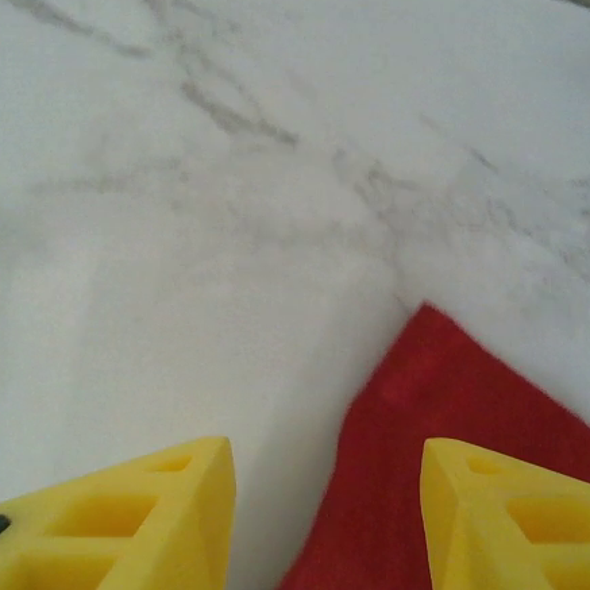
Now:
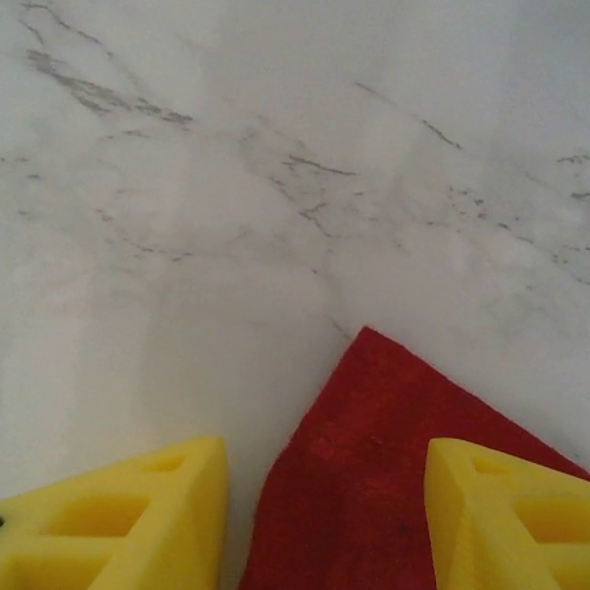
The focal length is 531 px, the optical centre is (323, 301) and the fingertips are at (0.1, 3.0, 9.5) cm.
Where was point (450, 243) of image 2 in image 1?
[486, 243]
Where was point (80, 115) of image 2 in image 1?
[216, 134]
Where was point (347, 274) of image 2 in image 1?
[409, 263]
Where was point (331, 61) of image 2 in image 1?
[402, 99]
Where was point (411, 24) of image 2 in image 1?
[462, 72]
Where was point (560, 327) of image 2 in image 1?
[568, 312]
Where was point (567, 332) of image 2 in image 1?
[573, 316]
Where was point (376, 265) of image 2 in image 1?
[430, 257]
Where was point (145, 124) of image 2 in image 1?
[263, 143]
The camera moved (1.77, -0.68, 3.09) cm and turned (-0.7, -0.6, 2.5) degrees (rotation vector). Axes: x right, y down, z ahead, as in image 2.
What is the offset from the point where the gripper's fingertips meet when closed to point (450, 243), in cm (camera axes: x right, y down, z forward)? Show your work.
Same point in image 1: (486, 243)
Lens distortion: small
Without the rotation = (486, 243) rotated by (0.7, 0.6, -2.5) degrees = (490, 229)
Shift in x = 490 − 450 = 40 px
Pixels from centre = 490 − 323 = 167 px
Depth = (focal length × move right − pixels from centre × move ahead) ÷ shift = (531 × 1.77 − 167 × 3.09) ÷ 40 = (939.87 − 516.03) ÷ 40 = 423.84 ÷ 40 = 10.6 cm
Right of the camera = (x − centre x) × depth ÷ focal length = (450 − 323) × 10.6 ÷ 531 = 2.5 cm
Down from the camera = (y − centre y) × depth ÷ focal length = (243 − 301) × 10.6 ÷ 531 = -1.2 cm
From the fingertips = (right, down, depth) − fingertips = (2.5, -1.2, 10.6) − (0.1, 3.0, 9.5) = (2.4, -4.2, 1.1) cm
If I closed now, would that point be between the fingertips? no
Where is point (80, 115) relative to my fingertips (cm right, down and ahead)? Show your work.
Same point in image 1: (216, 134)
Lens distortion: small
Without the rotation = (216, 134) rotated by (0.7, 0.6, -2.5) degrees = (214, 132)
Shift in x = 214 − 80 = 134 px
Pixels from centre = 214 − 323 = -109 px
Depth = (focal length × move right − pixels from centre × move ahead) ÷ shift = (531 × 1.77 − (-109) × 3.09) ÷ 134 = (939.87 − (-336.81)) ÷ 134 = 1276.68 ÷ 134 = 9.5 cm
Right of the camera = (x − centre x) × depth ÷ focal length = (80 − 323) × 9.5 ÷ 531 = -4.3 cm
Down from the camera = (y − centre y) × depth ÷ focal length = (115 − 301) × 9.5 ÷ 531 = -3.3 cm
From the fingertips = (right, down, depth) − fingertips = (-4.3, -3.3, 9.5) − (0.1, 3.0, 9.5) = (-4.4, -6.3, 0.0) cm
If I closed now, would that point be between the fingertips? no
